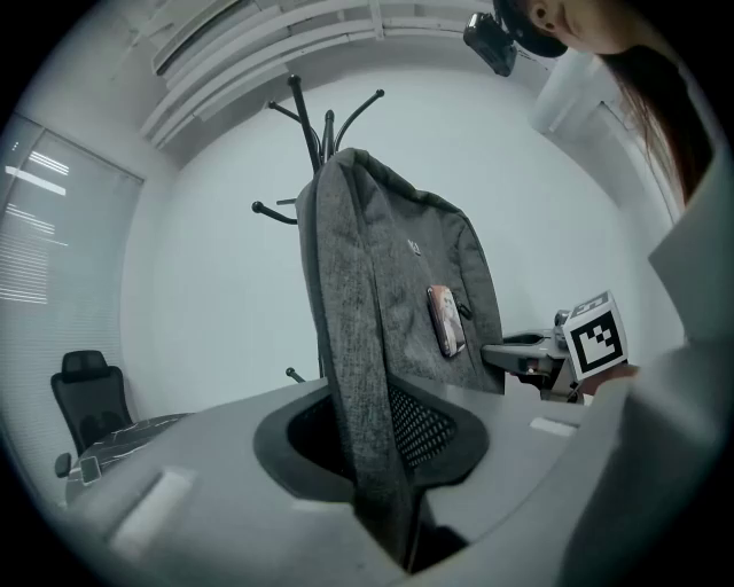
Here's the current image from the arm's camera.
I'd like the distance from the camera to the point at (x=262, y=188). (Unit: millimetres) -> The point at (x=262, y=188) lies at roughly 670 mm from the camera.
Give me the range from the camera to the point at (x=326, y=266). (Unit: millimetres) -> Along the camera's viewing axis, the point at (x=326, y=266) is 96 mm out.
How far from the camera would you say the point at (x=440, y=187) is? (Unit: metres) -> The camera is separated from the point at (x=440, y=187) by 0.538 m.
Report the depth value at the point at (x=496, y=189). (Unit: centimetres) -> The range from the camera to the point at (x=496, y=189) is 50.3 cm.
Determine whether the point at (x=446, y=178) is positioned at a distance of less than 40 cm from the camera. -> No.
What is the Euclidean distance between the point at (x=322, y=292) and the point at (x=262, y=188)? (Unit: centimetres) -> The distance from the point at (x=322, y=292) to the point at (x=262, y=188) is 88.5 cm.
